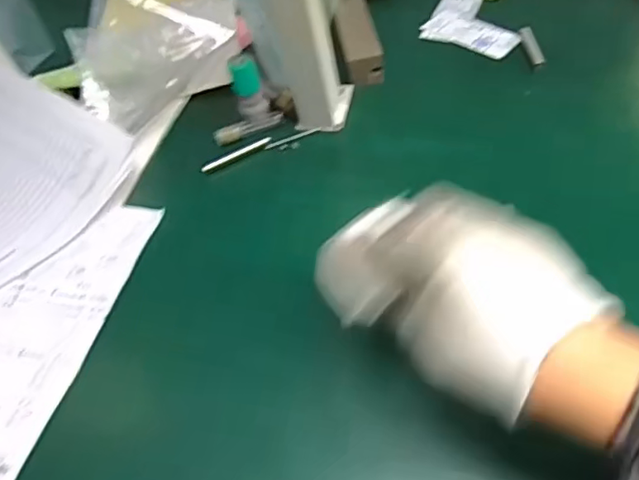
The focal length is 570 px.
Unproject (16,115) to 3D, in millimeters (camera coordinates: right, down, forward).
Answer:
(-262, -111, 534)

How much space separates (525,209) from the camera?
1.443ft

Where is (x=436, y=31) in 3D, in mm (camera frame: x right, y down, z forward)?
(118, -210, 553)

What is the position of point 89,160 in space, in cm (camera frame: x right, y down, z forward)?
(-18.0, -6.4, 47.8)

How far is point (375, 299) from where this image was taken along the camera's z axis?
0.286 metres

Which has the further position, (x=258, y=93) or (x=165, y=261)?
(x=258, y=93)

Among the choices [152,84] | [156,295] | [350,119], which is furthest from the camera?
[152,84]

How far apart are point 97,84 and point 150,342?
0.229m

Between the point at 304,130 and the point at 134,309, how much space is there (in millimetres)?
200

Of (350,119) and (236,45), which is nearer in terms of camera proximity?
(350,119)

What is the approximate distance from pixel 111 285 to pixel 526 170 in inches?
12.93

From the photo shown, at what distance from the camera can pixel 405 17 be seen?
0.579 meters

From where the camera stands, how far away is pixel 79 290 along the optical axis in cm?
42.7

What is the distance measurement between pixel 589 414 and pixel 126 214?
1.210 feet

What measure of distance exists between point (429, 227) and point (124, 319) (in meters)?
0.237

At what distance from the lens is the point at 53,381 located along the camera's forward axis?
0.384 meters

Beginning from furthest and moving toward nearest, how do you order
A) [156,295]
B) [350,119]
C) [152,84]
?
[152,84] → [350,119] → [156,295]

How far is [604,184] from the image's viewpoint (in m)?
0.419

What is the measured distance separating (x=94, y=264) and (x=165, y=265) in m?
0.054

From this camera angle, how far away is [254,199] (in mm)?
465

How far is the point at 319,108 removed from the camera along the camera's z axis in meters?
0.467

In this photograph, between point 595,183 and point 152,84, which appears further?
point 152,84

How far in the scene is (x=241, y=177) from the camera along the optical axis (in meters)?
0.476
